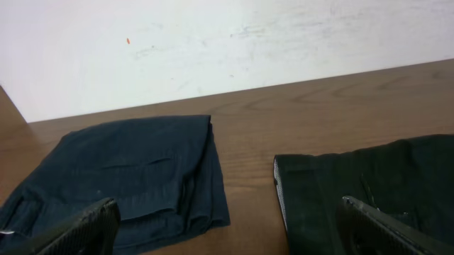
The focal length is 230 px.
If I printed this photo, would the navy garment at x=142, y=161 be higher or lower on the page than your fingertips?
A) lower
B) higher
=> B)
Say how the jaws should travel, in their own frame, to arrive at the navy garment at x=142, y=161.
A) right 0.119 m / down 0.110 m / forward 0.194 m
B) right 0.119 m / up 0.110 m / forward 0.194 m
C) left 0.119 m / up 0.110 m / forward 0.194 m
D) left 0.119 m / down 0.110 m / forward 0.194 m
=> D)
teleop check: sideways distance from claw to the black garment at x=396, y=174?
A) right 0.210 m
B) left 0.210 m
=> A)
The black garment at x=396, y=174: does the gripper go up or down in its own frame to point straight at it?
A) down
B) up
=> A)
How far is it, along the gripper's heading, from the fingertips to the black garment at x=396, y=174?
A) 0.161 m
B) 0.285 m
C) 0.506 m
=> A)
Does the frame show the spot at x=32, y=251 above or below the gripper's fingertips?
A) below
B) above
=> A)
